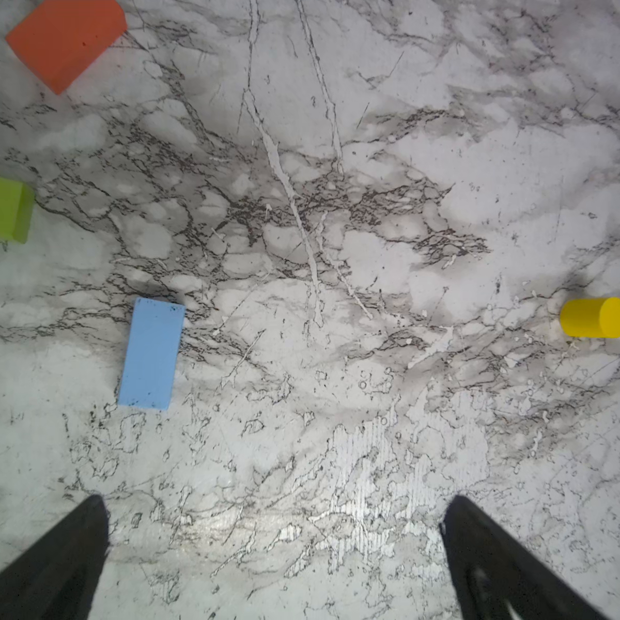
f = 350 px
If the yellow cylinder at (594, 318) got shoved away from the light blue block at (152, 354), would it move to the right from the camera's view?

yes

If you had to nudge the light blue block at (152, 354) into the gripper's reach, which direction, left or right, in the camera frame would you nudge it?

right

